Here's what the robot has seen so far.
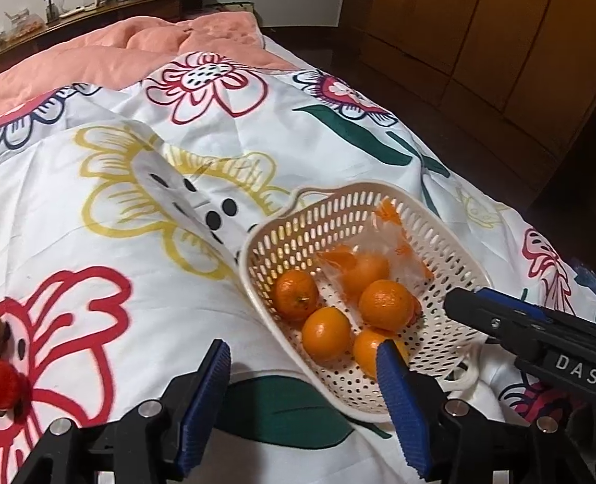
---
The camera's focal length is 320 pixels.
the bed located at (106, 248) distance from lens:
15.3 cm
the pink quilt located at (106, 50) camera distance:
51.6 cm
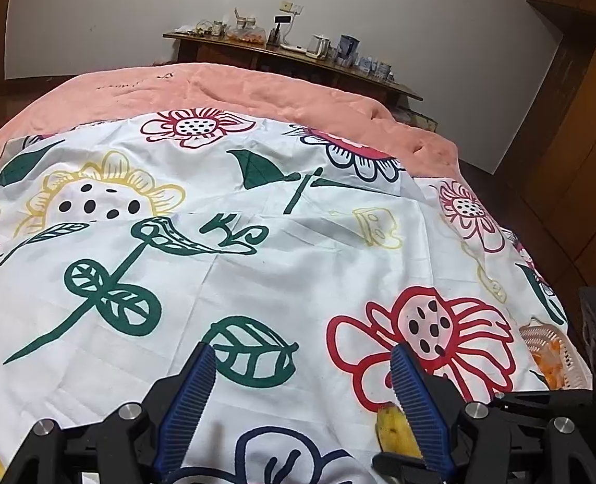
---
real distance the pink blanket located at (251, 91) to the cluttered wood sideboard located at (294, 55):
150.5 cm
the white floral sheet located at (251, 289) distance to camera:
20.8 cm
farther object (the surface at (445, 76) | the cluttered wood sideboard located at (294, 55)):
the surface at (445, 76)
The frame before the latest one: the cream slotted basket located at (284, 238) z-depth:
24.8 cm
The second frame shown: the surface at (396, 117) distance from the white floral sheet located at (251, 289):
259.7 cm
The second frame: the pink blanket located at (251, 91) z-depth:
92.8 cm
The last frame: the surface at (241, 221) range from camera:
28.5 cm
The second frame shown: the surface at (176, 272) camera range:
18.5 cm
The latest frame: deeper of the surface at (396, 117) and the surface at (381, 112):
the surface at (396, 117)
